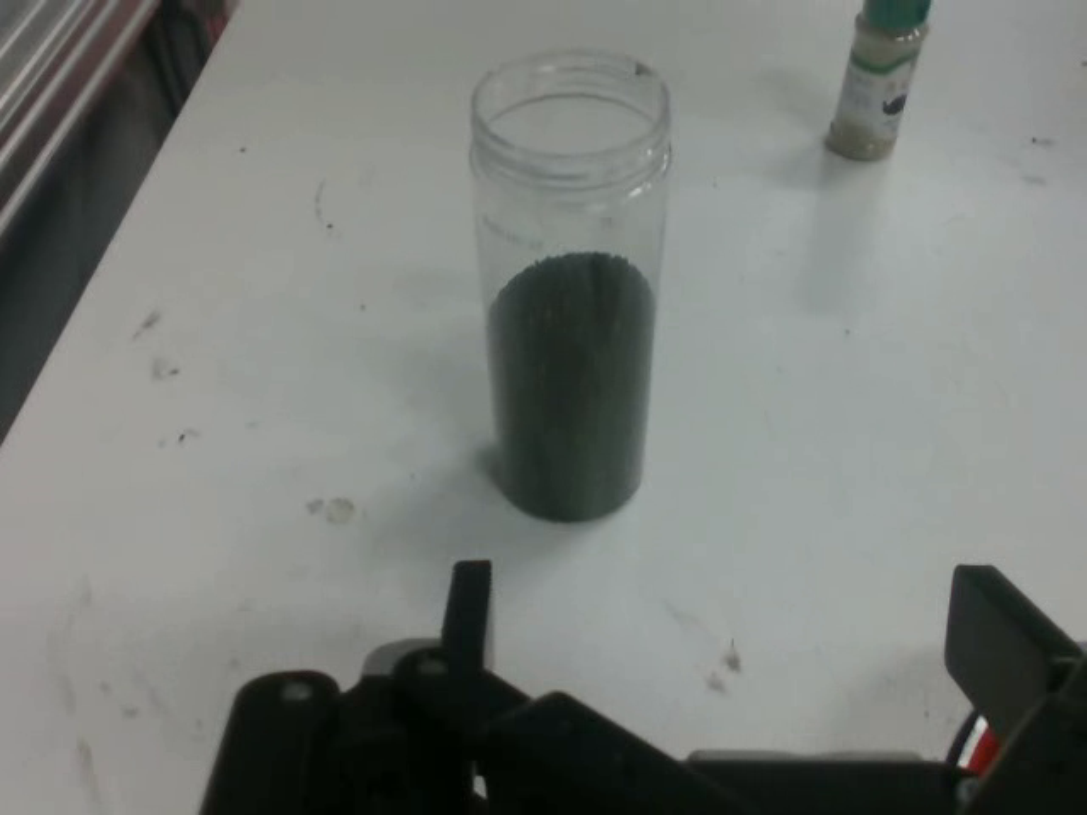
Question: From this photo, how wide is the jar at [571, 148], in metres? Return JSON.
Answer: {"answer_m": 0.06}

